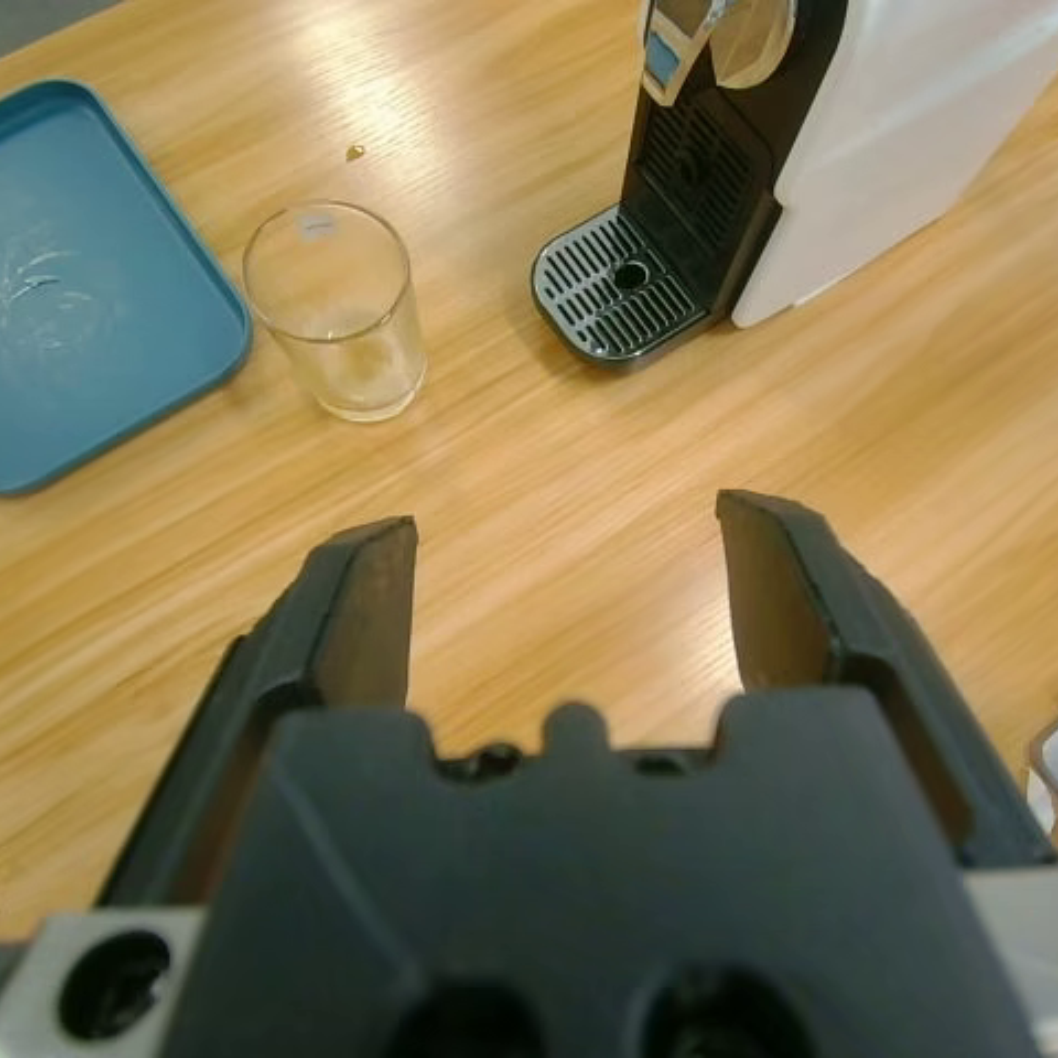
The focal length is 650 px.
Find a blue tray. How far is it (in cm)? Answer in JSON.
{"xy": [42, 296], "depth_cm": 36.1}
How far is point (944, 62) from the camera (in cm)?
24.4
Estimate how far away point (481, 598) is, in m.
0.34
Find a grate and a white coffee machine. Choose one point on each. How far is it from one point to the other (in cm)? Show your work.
Grate: pixel (611, 296), depth ≈ 35.9 cm
White coffee machine: pixel (807, 131), depth ≈ 24.1 cm
Offset across the image ≈ 6.4 cm
Depth offset = 35.9 − 24.1 = 11.8 cm
Total distance = √(offset across the image² + depth offset²) = √(6.4² + 11.8²) = 13.4 cm
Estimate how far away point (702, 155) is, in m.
0.29
